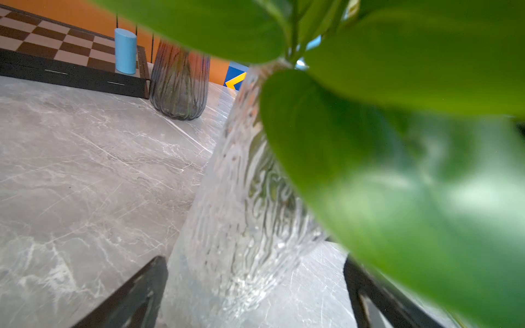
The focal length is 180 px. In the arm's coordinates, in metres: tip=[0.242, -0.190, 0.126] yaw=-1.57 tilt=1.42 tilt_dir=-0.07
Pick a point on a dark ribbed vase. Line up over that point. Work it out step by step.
Dark ribbed vase: at (179, 85)
Where the gripper would land: below the image
Offset right in the image ~ -0.125 m
Offset up in the image ~ 0.282 m
Image right, in the arm's axes = (cos(yaw), sin(yaw)) = (cos(-1.57), sin(-1.57)) = (0.001, -1.000)
Image up, in the arm's axes = (-sin(yaw), cos(yaw)) = (1.000, 0.001)
Move = offset right * image right + offset up * image up = -0.125 * (0.001, -1.000) + 0.282 * (1.000, 0.001) = (0.282, 0.125) m
Target = tip + move = (0.242, -0.190) + (0.282, 0.125) = (0.524, -0.065) m
Length of the move = sqrt(0.282**2 + 0.125**2) = 0.308 m
Lined up already (within 0.02 m)? 0.308 >= 0.02, so no
